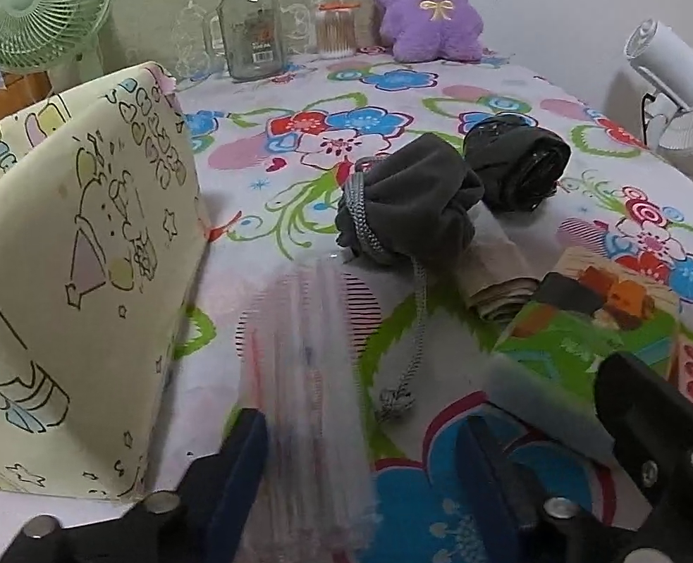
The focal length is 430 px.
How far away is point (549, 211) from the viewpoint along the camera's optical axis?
21.4 centimetres

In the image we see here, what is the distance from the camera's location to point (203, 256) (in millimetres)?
212

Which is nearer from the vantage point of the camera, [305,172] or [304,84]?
[305,172]

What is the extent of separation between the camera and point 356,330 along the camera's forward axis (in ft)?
0.54

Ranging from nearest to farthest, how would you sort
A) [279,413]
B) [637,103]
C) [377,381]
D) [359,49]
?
[279,413] < [377,381] < [359,49] < [637,103]

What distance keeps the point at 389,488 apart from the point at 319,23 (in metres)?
0.58

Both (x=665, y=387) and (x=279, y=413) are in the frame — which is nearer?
(x=665, y=387)

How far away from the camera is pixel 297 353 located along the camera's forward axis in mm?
136

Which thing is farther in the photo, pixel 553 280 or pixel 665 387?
pixel 553 280

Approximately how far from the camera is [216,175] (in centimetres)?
28.5

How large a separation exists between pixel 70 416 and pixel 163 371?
0.194 ft

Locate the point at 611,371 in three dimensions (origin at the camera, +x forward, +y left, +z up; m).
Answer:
(0.087, -0.063, -0.020)

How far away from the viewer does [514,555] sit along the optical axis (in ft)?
0.20

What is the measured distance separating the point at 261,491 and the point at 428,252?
10.1cm

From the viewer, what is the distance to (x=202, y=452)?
0.13m

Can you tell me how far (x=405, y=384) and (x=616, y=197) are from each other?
184mm

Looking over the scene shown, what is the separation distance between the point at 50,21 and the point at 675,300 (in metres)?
0.59

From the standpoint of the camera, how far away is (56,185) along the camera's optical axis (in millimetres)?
89

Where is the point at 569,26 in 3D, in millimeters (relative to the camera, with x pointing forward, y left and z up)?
(592, -385, 457)

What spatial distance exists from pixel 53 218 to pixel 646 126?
2.564ft

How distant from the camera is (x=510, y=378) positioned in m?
0.12

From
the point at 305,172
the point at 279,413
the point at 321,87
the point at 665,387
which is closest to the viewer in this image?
the point at 665,387

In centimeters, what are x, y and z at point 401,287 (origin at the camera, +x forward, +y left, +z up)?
(17.8, -2.3, -0.2)
